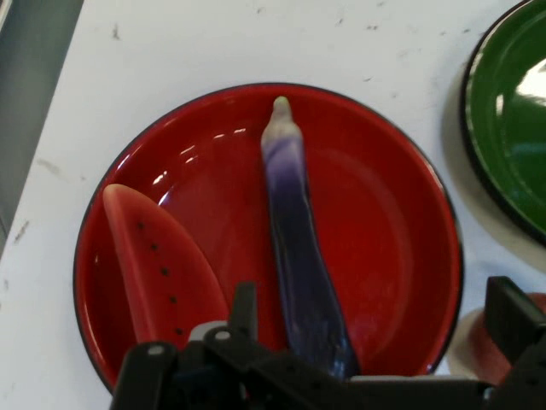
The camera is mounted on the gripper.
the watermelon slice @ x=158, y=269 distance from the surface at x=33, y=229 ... 6 in
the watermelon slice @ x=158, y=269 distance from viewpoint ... 11 in
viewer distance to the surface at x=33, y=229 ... 15 in
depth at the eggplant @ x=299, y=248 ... 13 in
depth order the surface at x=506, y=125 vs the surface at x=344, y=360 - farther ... The surface at x=506, y=125
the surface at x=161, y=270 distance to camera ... 12 in
